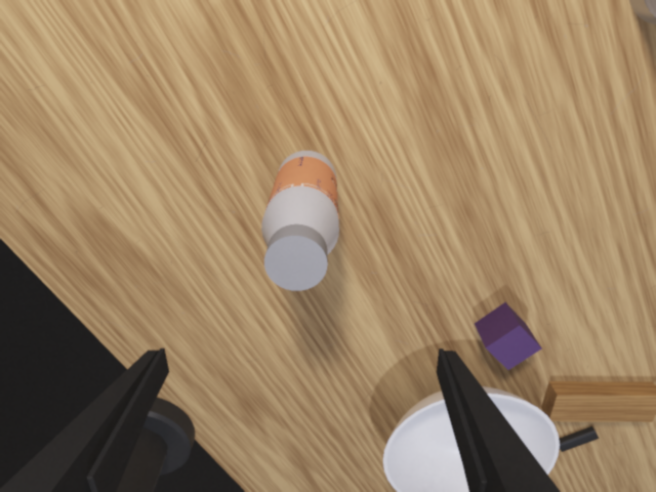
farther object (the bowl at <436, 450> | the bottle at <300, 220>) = the bowl
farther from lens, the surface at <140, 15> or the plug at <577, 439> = the plug at <577, 439>
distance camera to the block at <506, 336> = 35.0 cm
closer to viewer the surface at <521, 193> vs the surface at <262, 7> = the surface at <262, 7>
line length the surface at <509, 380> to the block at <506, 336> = 8.6 cm
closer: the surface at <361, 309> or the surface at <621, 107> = the surface at <621, 107>
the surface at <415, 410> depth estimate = 37.6 cm
